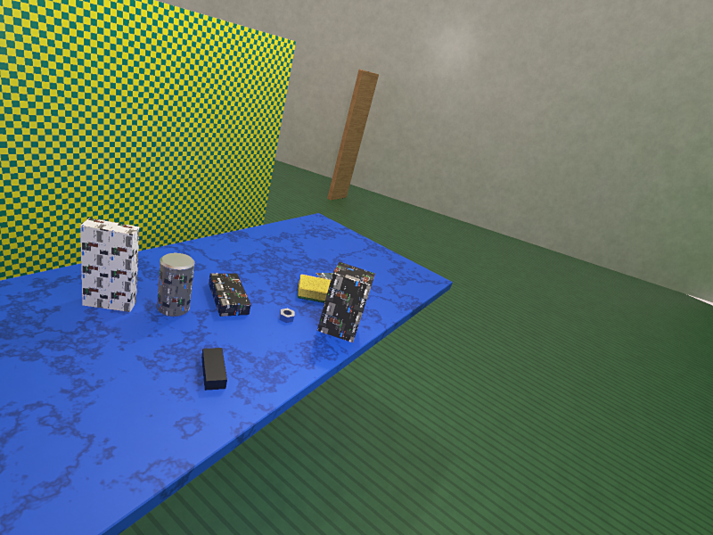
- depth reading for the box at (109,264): 32.1 inches
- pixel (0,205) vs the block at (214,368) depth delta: 11.0 inches
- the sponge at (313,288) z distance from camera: 42.7 inches
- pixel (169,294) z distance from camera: 33.9 inches
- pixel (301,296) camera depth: 42.7 inches
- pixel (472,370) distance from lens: 82.4 inches
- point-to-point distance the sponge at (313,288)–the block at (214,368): 14.8 inches
